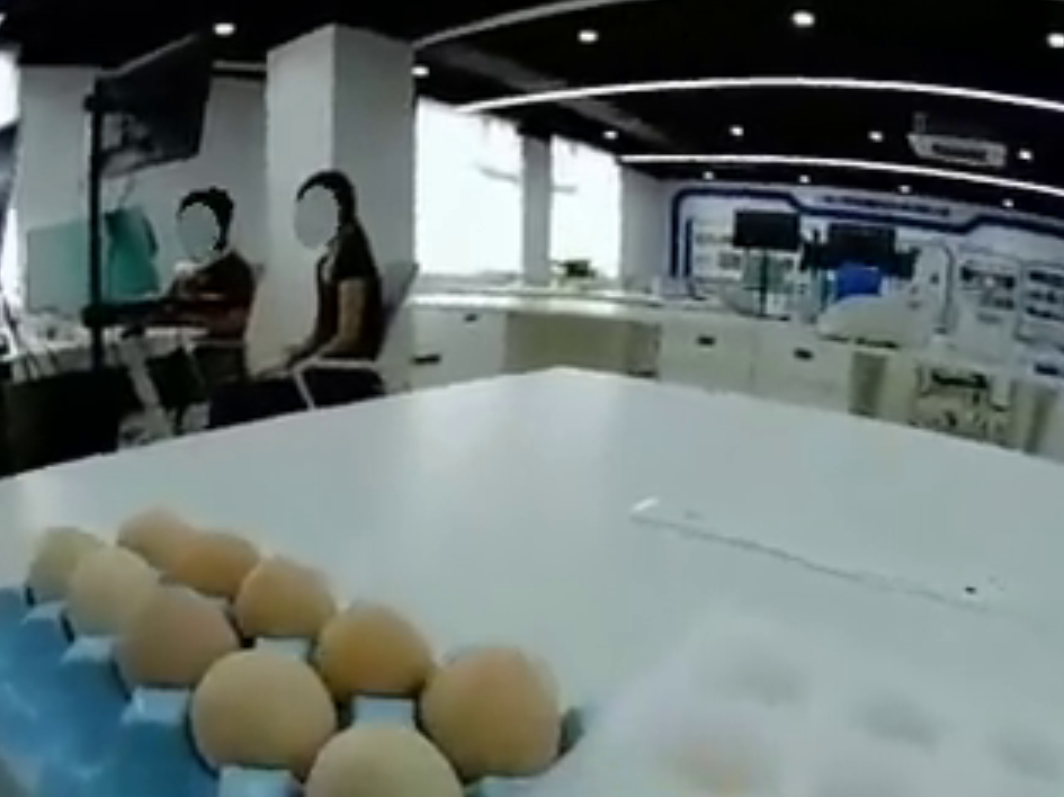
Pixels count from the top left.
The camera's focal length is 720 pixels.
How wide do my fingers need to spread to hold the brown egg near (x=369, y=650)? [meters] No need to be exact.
0.04
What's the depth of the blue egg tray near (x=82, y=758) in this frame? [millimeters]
183
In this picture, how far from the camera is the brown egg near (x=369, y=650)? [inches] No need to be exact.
8
